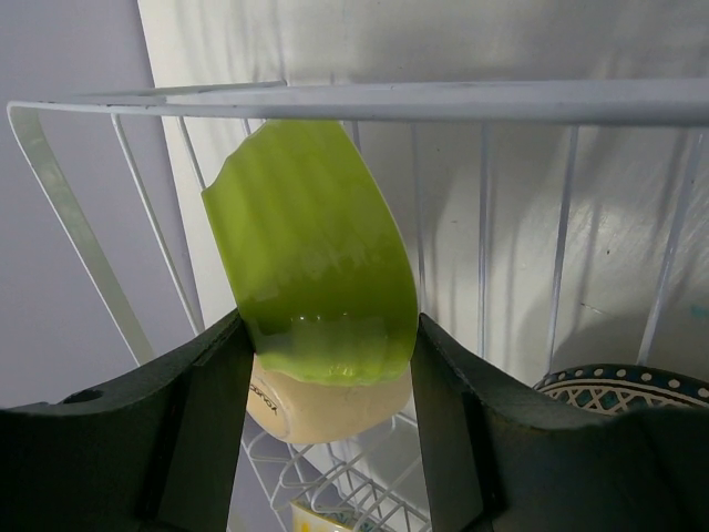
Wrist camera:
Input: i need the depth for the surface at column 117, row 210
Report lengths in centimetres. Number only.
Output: 34.1
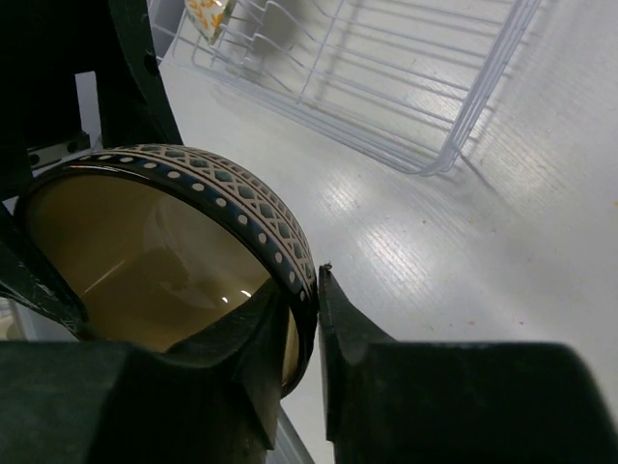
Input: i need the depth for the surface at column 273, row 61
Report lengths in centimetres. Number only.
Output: 48.9
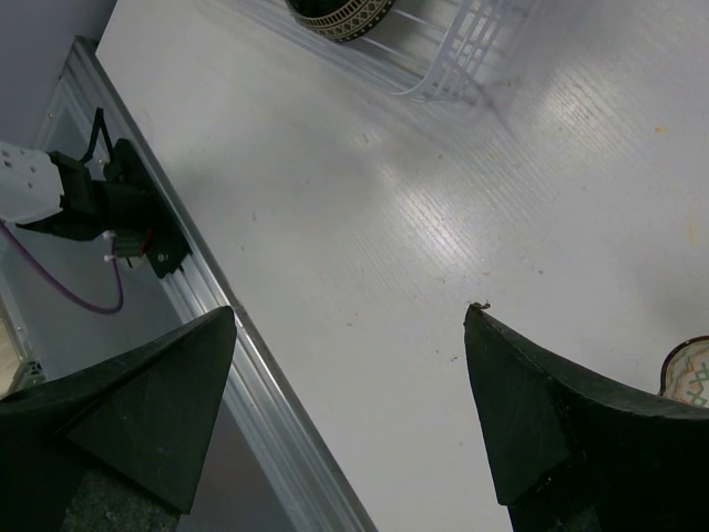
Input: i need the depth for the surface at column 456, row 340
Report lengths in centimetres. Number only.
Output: 37.1
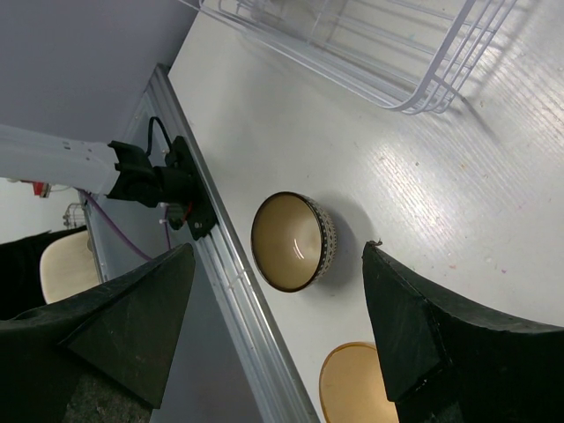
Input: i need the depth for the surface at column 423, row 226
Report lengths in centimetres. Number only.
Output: 33.9
